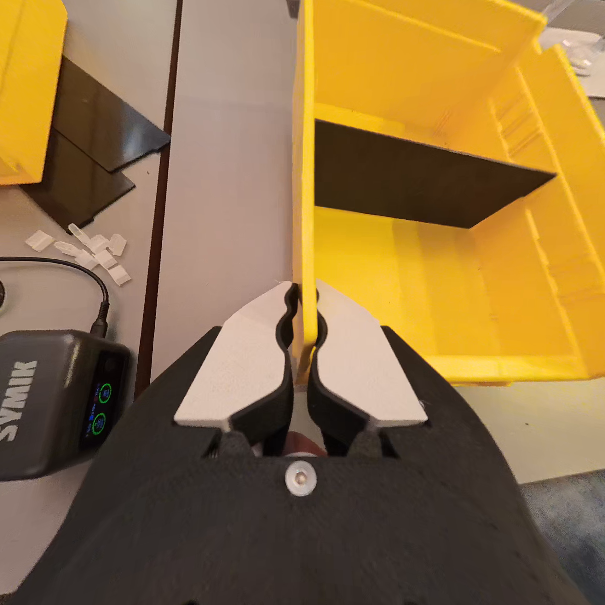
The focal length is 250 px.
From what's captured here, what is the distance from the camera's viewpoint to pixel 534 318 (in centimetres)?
19.8

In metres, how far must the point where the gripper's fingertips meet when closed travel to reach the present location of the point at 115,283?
0.17

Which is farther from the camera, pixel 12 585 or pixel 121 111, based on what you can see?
pixel 121 111

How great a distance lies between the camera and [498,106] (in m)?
0.24

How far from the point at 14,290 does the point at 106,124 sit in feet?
0.62

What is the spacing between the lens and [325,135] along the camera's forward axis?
0.16m

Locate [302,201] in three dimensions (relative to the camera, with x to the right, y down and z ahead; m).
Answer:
(0.000, -0.047, 0.117)

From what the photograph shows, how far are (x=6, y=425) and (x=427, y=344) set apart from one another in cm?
26.5

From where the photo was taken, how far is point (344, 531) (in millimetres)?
43

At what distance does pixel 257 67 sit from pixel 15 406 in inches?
15.76

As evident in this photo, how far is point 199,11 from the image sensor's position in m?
0.34

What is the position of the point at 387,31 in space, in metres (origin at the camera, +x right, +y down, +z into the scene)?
(0.071, -0.227, 0.213)

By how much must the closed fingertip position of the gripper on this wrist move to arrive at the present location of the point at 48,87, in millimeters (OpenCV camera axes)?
(-256, -207, 113)

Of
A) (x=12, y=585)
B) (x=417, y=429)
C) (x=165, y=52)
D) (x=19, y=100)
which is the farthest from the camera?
(x=165, y=52)

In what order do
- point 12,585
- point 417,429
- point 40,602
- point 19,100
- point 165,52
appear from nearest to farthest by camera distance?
point 40,602
point 417,429
point 12,585
point 19,100
point 165,52

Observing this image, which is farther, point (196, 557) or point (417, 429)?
point (417, 429)

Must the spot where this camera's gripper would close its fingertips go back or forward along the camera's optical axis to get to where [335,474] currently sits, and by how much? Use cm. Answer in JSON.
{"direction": "back", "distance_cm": 9.3}

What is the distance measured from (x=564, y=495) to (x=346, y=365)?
27.8cm

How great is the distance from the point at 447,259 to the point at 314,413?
22.5 centimetres

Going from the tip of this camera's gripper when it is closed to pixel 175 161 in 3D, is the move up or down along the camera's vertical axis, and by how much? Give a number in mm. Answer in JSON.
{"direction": "up", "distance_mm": 130}

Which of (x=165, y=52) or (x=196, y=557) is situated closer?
(x=196, y=557)

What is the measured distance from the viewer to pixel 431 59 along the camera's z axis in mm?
229

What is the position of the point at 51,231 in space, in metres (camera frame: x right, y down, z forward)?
(-0.221, -0.063, 0.223)

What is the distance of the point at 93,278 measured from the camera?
20.6 centimetres

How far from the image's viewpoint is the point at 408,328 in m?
0.21

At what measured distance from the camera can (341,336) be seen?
89 millimetres

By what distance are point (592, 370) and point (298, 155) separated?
23.0cm
